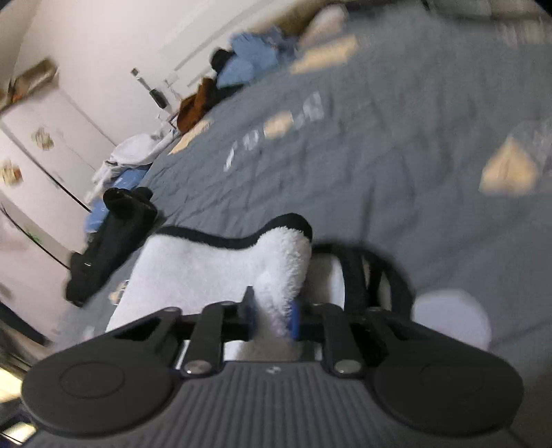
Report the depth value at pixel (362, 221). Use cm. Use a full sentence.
Pixel (362, 221) lies at roughly 19.4 cm from the camera.
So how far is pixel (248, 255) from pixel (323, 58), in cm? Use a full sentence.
The segment joining pixel (248, 255) and pixel (323, 58) has a length of 63.3 cm.
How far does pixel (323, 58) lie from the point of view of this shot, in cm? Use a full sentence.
The camera is separated from pixel (323, 58) by 55.2 cm.
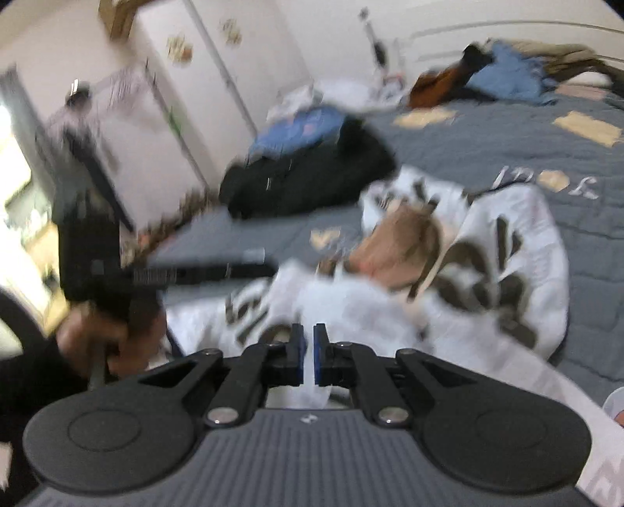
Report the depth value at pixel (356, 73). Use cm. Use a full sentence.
Pixel (356, 73) lies at roughly 182.6 cm from the camera.
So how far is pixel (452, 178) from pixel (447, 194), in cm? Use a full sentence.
The segment joining pixel (452, 178) and pixel (447, 194) has a length of 12.2 cm.
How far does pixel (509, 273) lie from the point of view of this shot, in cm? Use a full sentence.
The camera is separated from pixel (509, 273) by 22.4 cm.
